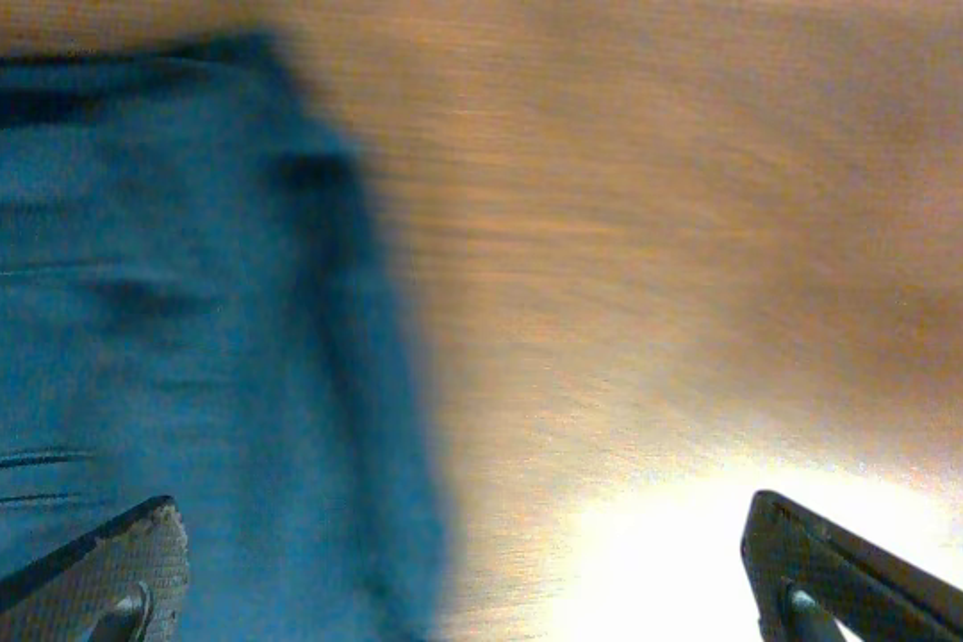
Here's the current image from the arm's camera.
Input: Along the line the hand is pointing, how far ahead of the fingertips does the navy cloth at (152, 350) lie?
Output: About 0.112 metres.
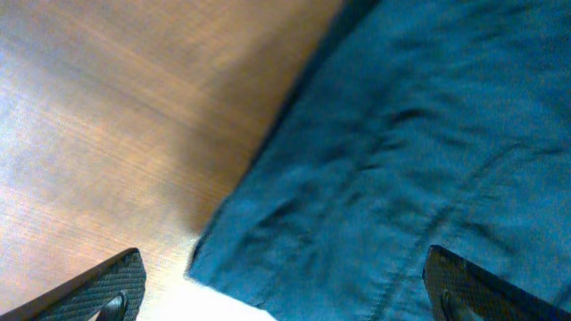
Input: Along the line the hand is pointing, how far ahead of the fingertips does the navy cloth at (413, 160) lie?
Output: About 0.080 metres.
